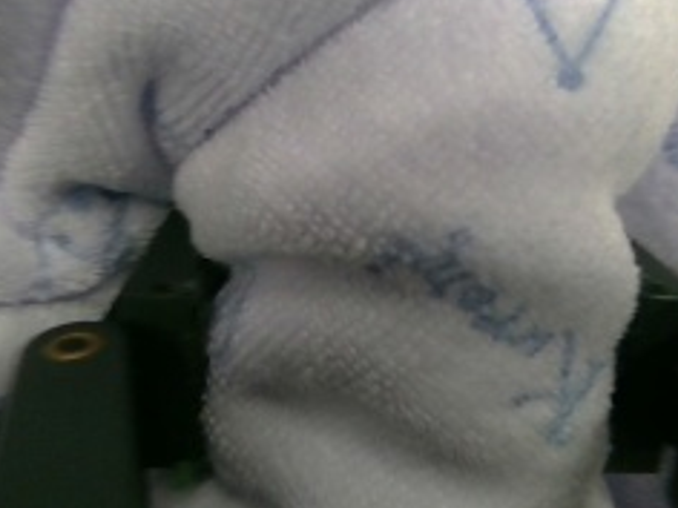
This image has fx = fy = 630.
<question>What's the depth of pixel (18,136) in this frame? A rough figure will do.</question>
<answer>Roughly 0.08 metres.</answer>
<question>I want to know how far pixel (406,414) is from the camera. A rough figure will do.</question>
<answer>Roughly 0.07 metres.</answer>
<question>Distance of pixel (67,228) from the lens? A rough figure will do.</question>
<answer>Roughly 0.08 metres.</answer>
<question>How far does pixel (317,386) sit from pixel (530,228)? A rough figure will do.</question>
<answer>Roughly 0.03 metres.</answer>
